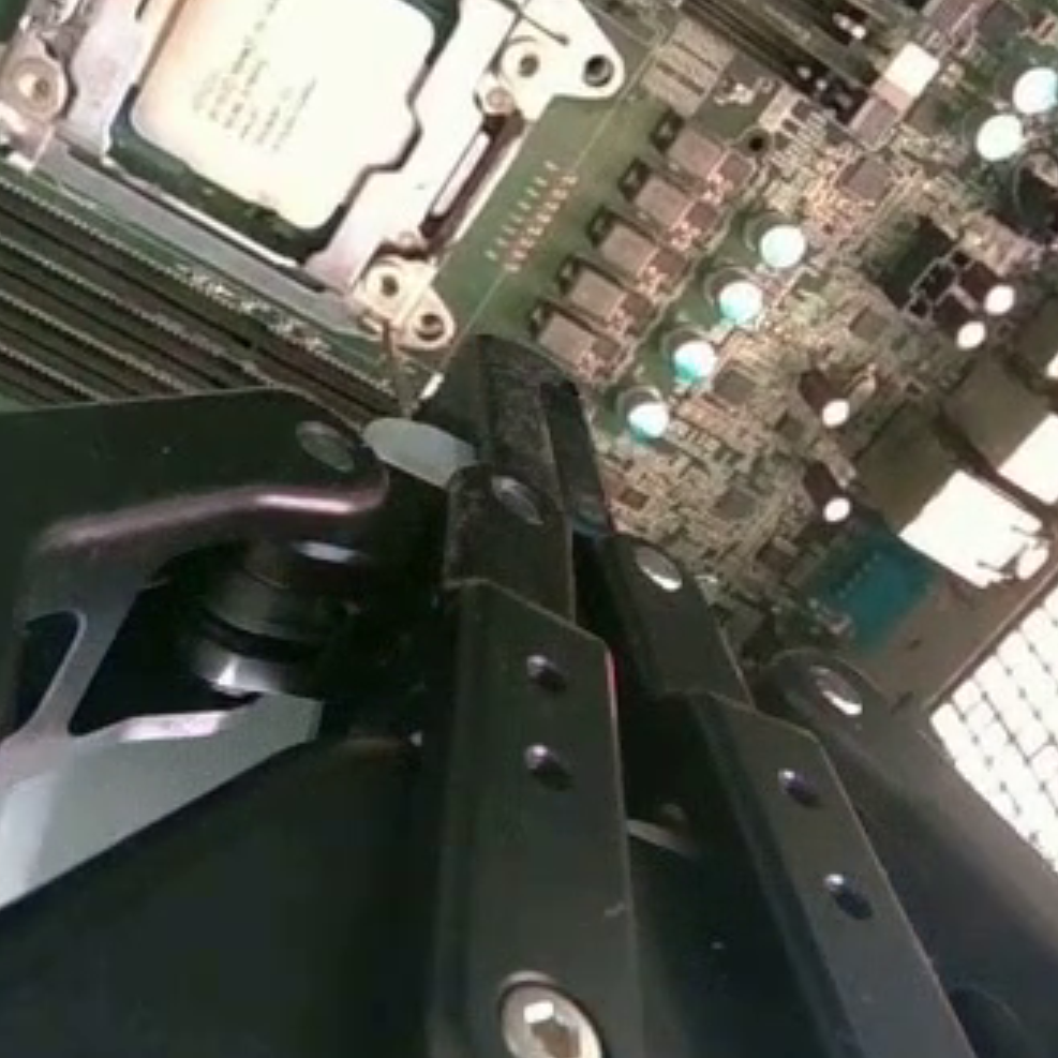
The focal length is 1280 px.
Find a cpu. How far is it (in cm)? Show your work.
Location: (287, 78)
Edges: (176, 14), (407, 141)
Apparent span = √((407 - 176)² + (141 - 14)²) = 264 px
Physical span ≈ 4.5 cm
Depth = focal length · physical span / apparent span = 1280 · 4.5 / 264 = 21.8 cm
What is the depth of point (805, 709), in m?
0.112
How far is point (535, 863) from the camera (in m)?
0.073
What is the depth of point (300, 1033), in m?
0.065
